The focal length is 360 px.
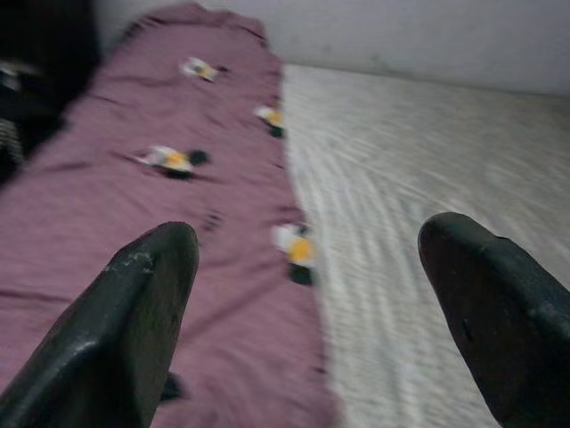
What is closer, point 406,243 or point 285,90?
point 406,243

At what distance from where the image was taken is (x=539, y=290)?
6.1 centimetres

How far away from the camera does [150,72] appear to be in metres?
0.981

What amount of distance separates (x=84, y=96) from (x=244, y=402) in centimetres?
84.9

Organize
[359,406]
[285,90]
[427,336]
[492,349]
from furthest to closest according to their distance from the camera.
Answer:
[285,90]
[427,336]
[359,406]
[492,349]

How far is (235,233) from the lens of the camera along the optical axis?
0.572m

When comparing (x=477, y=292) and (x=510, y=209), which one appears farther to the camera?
(x=510, y=209)

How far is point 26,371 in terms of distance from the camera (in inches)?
2.14

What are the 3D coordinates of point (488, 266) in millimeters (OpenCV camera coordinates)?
(40, 11, 71)

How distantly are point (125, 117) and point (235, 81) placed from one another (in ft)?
1.125

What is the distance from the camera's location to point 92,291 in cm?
6.5

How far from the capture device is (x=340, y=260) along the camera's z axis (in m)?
0.594

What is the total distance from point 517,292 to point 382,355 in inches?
17.75

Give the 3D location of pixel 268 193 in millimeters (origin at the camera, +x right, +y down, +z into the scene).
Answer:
(-29, -34, 667)

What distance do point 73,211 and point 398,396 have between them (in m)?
0.546

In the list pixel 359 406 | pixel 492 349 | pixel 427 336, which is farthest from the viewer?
pixel 427 336

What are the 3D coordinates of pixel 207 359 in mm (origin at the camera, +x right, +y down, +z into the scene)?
(-87, 166, 408)

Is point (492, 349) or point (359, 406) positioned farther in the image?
point (359, 406)

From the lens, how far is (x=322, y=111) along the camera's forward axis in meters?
1.039

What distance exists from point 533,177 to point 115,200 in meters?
0.954

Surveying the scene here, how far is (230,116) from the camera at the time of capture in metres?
0.872

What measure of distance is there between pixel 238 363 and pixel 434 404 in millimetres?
247

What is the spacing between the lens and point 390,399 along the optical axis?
428 mm
